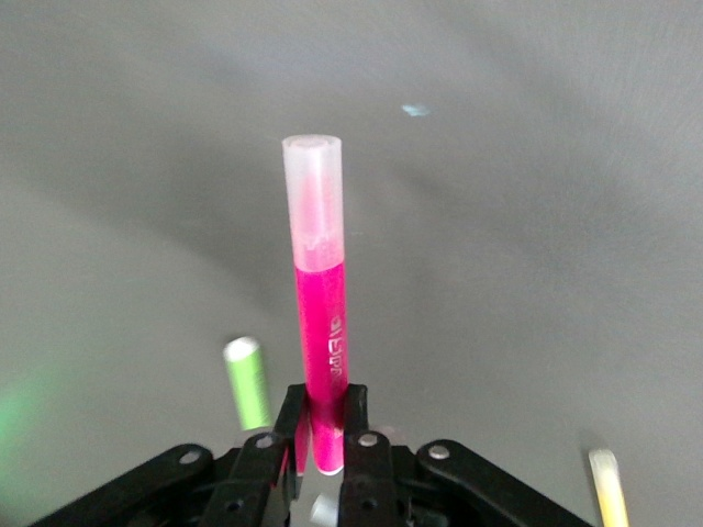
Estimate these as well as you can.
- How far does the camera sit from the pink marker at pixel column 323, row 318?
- 0.129 m
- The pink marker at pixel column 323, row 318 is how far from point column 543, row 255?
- 0.127 m
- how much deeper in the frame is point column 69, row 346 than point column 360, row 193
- 0.096 m
